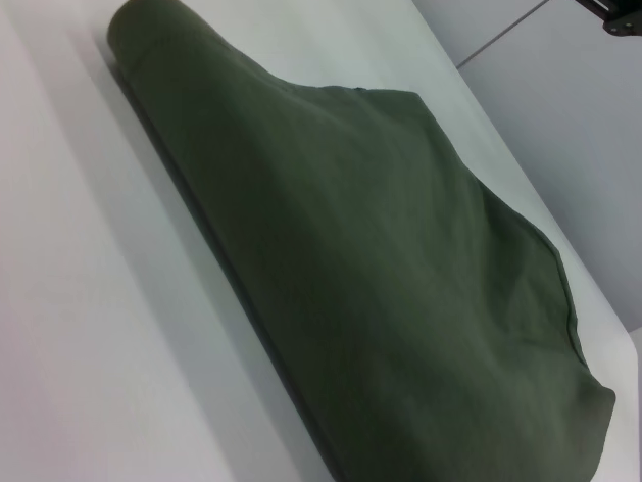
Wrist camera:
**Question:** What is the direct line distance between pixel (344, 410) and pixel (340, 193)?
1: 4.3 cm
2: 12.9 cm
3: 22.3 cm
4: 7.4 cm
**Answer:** 4

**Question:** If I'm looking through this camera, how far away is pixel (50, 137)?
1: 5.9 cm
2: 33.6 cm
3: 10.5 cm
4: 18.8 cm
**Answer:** 4

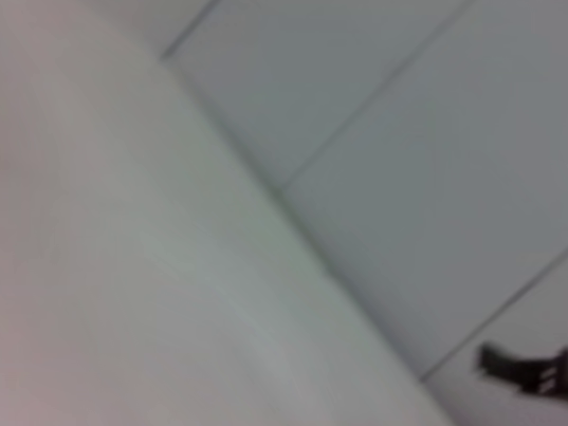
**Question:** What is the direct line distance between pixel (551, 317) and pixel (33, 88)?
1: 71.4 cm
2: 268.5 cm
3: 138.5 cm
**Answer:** 1

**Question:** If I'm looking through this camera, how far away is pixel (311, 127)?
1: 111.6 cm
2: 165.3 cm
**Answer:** 1

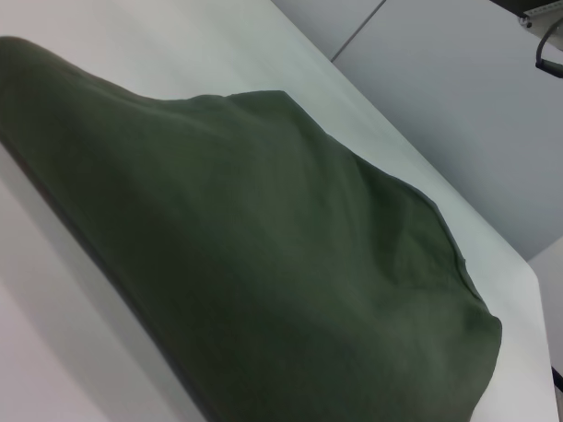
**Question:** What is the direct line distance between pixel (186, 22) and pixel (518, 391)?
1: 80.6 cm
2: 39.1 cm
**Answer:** 2

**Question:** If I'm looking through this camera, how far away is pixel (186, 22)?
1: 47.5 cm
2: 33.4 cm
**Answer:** 1

